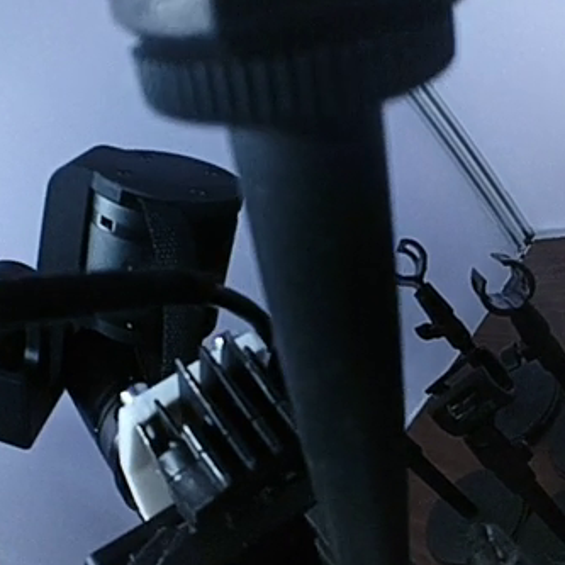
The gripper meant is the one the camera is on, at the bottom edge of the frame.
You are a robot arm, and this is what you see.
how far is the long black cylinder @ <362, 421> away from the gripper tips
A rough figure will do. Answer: The fingertips are 6 cm from the long black cylinder @ <362, 421>.
